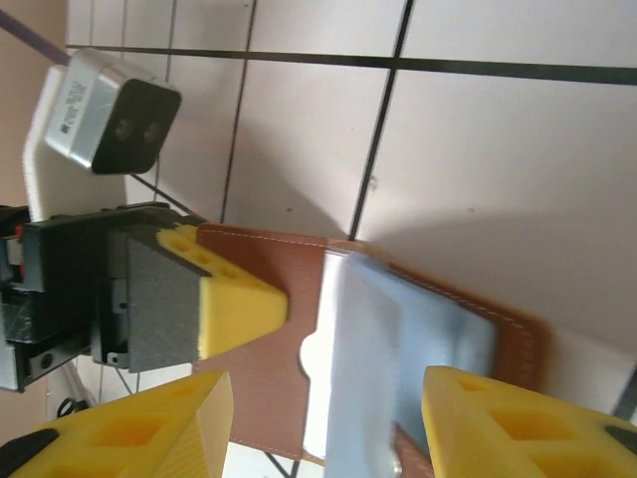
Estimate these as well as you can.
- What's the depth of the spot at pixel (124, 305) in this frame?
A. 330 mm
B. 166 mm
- B. 166 mm
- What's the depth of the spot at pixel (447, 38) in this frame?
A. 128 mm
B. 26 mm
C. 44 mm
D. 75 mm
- A. 128 mm
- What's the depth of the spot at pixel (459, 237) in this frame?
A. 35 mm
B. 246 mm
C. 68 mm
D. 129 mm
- D. 129 mm
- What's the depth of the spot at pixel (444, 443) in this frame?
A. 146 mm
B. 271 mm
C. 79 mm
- C. 79 mm
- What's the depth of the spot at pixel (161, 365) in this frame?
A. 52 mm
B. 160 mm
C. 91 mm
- B. 160 mm
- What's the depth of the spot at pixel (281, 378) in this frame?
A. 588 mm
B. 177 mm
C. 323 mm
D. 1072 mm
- B. 177 mm
